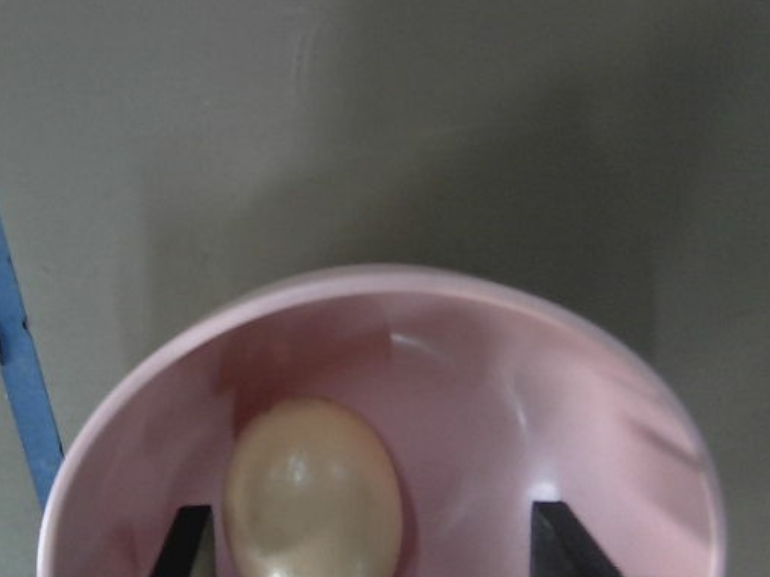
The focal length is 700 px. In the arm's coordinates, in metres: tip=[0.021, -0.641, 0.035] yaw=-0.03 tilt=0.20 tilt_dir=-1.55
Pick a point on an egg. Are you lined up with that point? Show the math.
Egg: at (312, 507)
Spot straight below the gripper: (368, 535)
Error right in the picture ≈ -0.013 m
Error up in the picture ≈ 0.008 m
Picture right, in the arm's axes = (cos(yaw), sin(yaw)) = (cos(-0.03), sin(-0.03)) = (1.000, -0.030)
Picture up, in the arm's axes = (-sin(yaw), cos(yaw)) = (0.030, 1.000)
Move = error right · picture right + error up · picture up = -0.013 · (1.000, -0.030) + 0.008 · (0.030, 1.000) = (-0.013, 0.008) m
New position = tip + move = (0.021, -0.641) + (-0.013, 0.008) = (0.008, -0.633) m
Distance to move = √((-0.013)² + 0.008²) = 0.015 m
Lined up (within 0.02 m)? 0.015 < 0.02, so yes
